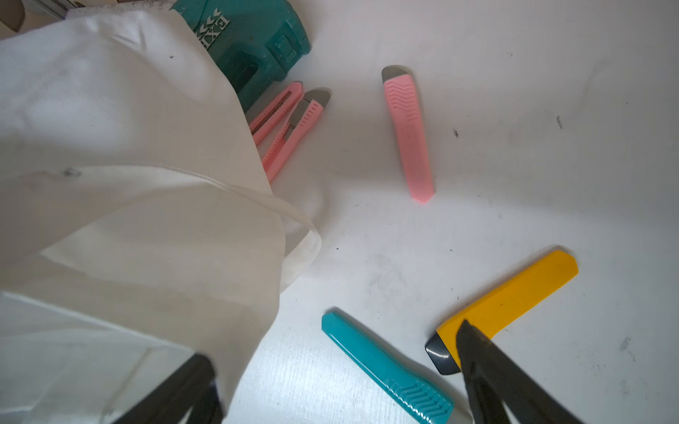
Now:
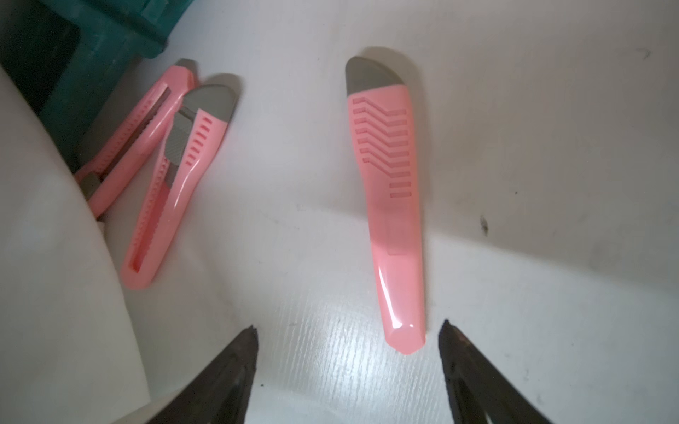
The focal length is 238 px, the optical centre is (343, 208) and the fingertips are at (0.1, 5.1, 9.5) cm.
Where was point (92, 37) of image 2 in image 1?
[265, 67]
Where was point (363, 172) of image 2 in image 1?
[393, 112]
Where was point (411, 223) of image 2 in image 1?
[419, 131]
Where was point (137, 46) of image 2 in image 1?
[278, 73]
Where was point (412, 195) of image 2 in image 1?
[418, 119]
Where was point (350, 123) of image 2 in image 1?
[385, 94]
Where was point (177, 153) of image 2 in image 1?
[296, 120]
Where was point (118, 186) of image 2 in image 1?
[260, 137]
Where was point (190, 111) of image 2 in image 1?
[304, 100]
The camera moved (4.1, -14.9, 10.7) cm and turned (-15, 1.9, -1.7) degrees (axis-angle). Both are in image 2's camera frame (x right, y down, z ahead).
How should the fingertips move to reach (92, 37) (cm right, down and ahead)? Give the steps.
Match in image 1: (265, 67)
Lens distortion: small
Corrected for the turn = (265, 67) rotated by (15, -1.9, 1.7) degrees = (243, -42)
Parallax in x = 243 - 92 = 151 px
Pixels from centre = 243 - 343 = -100 px
Depth = (focal length * move right - pixels from centre * move ahead) / parallax = (238 * 4.1 - (-100) * 10.7) / 151 = (975.8 - (-1070)) / 151 = 2045.8 / 151 = 13.5 cm
Right of the camera ≈ -14.3 cm
Down from the camera ≈ -9.0 cm
Offset = (right, down, depth) - fingertips = (-14.3, -9.0, 13.5) - (0.1, 5.1, 9.5) = (-14.4, -14.1, 4.0) cm
Between the fingers? no
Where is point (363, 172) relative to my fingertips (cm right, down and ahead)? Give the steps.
Match in image 1: (393, 112)
Lens distortion: small, but non-square pixels can throw off triangulation
Estimated depth ≈ 12.8 cm
Right of the camera ≈ 1.0 cm
Down from the camera ≈ -1.8 cm
Offset = (right, down, depth) - fingertips = (1.0, -1.8, 12.8) - (0.1, 5.1, 9.5) = (0.9, -6.9, 3.3) cm
Between the fingers? no
